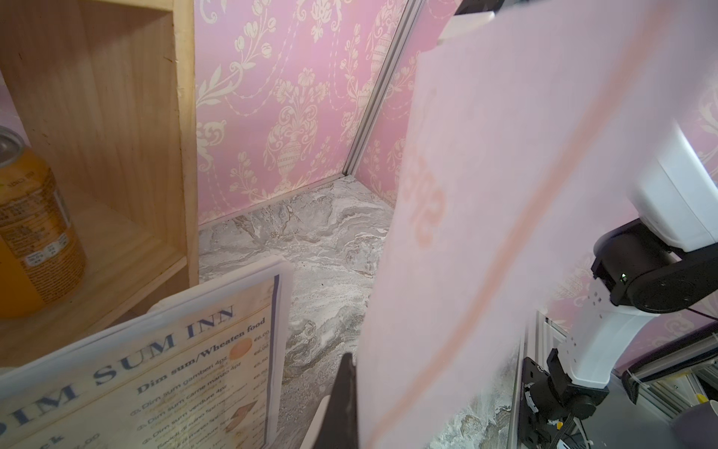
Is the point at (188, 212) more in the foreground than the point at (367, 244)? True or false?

true

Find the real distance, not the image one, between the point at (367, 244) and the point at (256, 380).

Just about 49.7 cm.

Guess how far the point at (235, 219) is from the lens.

It's 61.0 cm away.

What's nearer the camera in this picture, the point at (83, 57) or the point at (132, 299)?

The point at (83, 57).

